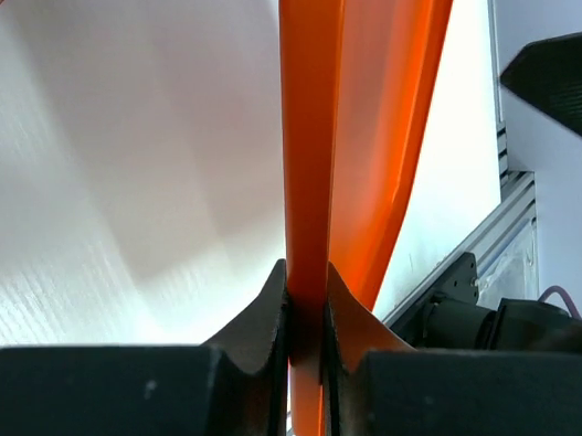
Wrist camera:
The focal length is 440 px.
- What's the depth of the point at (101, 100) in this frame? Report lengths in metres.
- About 0.209 metres.
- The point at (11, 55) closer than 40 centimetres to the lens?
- Yes.
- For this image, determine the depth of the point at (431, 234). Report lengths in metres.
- About 0.432 metres.
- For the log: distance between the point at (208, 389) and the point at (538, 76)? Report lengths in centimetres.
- About 11.8 centimetres.
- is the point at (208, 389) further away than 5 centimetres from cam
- No.
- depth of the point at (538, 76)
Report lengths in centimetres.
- About 11.1 centimetres.
